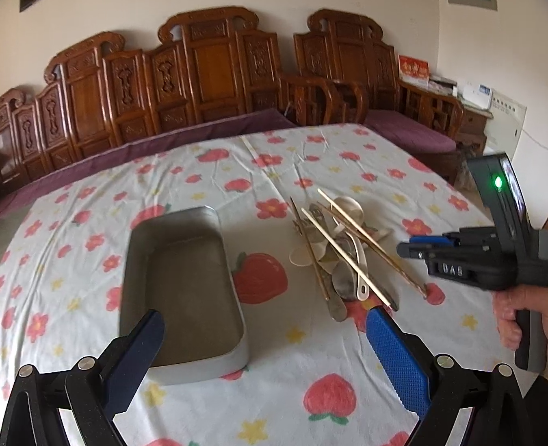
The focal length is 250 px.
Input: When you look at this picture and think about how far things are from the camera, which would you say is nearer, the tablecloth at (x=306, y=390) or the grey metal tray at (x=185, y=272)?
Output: The tablecloth is closer to the camera.
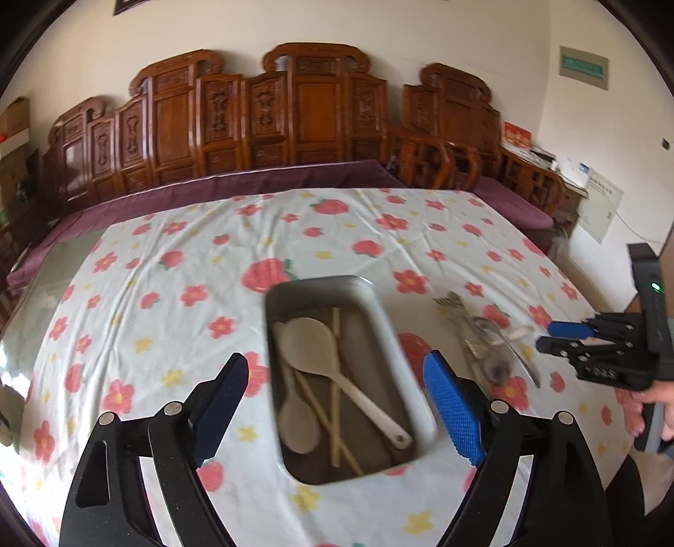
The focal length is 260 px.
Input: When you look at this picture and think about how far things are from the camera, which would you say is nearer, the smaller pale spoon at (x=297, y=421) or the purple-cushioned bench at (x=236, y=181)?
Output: The smaller pale spoon is closer to the camera.
